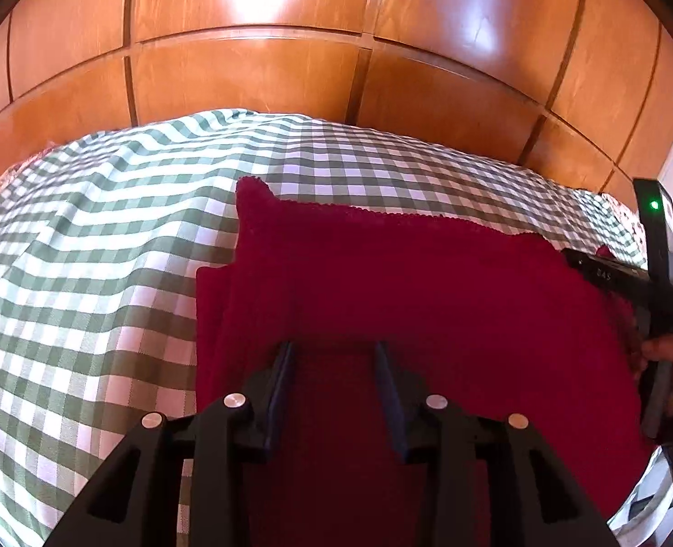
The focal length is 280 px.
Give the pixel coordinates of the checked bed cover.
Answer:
(81,295)

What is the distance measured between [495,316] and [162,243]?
21.8 centimetres

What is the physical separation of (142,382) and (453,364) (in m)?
0.15

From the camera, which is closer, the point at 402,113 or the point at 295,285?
the point at 295,285

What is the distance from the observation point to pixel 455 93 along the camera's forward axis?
0.38 metres

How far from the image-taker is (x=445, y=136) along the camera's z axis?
0.45 meters

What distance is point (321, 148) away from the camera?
28.0cm

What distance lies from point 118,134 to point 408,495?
527 millimetres

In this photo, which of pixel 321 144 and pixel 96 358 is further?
pixel 321 144

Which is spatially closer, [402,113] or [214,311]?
[214,311]

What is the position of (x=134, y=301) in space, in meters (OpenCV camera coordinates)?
(-0.115, 0.015, 0.128)

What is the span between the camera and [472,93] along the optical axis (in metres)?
0.38

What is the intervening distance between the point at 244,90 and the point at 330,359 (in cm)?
43.4

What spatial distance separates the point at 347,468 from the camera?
0.09 meters

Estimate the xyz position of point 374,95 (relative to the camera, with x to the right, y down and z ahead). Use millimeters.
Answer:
(64, -290, 385)

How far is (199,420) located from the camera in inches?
2.48

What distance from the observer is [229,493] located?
4.1cm

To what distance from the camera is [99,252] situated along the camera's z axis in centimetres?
15.6

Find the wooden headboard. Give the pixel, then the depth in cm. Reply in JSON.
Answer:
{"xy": [240, 82], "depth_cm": 34.6}
